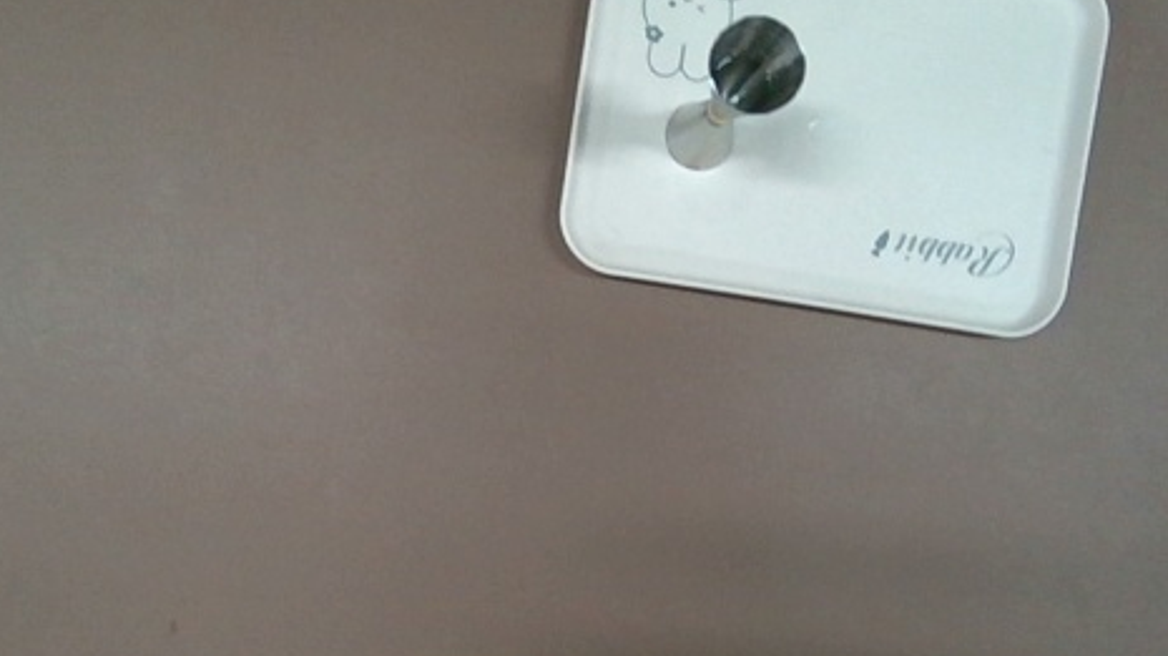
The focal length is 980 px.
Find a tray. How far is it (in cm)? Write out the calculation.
Position in the image: (908, 124)
Edge pixels: (578, 76), (1089, 157)
Size in pixels = sqrt((1089 - 578)^2 + (157 - 76)^2) = 517 px
Actual size ≈ 31.2 cm
Distance = focal length * actual size / size in pixels = 980 * 31.2 / 517 = 59.1 cm
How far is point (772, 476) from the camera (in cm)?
58.7
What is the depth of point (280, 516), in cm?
57.5
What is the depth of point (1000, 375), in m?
0.590
